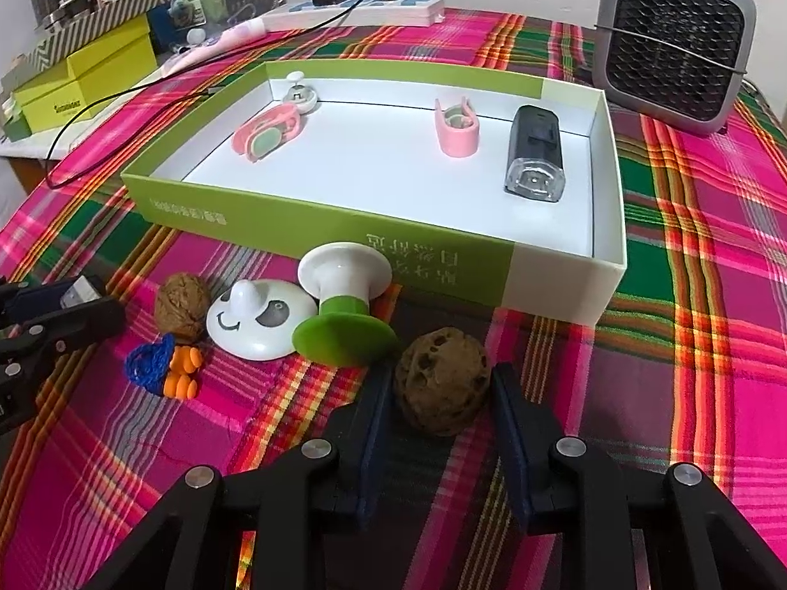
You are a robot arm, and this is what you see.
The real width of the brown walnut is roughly 0.027 m.
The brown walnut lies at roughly 0.104 m from the camera.
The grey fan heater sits 0.197 m from the camera.
